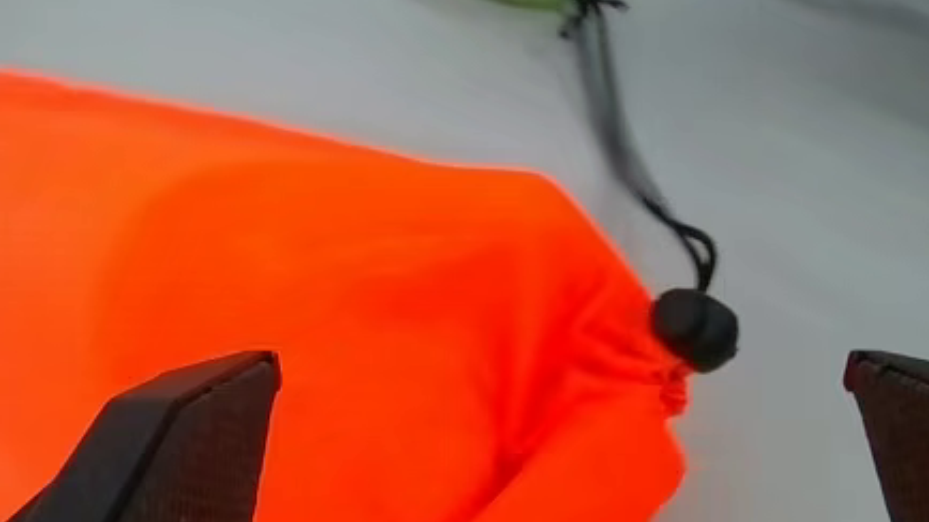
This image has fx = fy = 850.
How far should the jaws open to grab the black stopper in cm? 1.7 cm.
